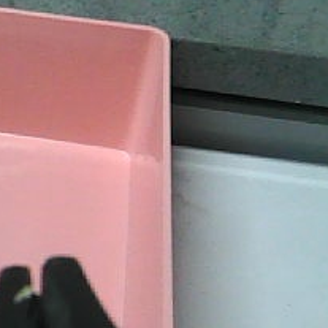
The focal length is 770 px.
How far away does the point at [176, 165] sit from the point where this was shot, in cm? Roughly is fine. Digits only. 57
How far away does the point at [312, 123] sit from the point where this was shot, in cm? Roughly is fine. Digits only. 57
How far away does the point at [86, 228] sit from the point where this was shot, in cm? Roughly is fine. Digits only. 49
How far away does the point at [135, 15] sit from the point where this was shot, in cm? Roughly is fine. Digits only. 54
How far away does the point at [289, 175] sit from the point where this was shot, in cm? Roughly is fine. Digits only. 58
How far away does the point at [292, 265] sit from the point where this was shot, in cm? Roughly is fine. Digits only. 51
